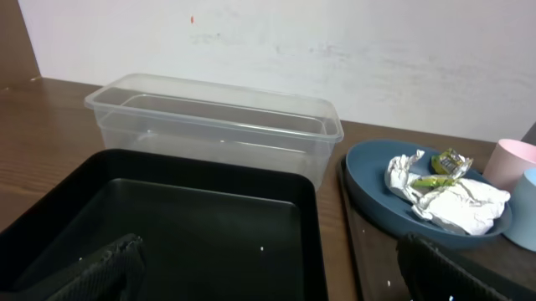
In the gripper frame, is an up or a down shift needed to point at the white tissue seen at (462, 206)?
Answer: You'd move down.
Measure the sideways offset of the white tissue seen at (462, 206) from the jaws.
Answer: Approximately 23.4 cm to the right.
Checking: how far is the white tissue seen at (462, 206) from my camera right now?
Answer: Close to 32.7 cm.
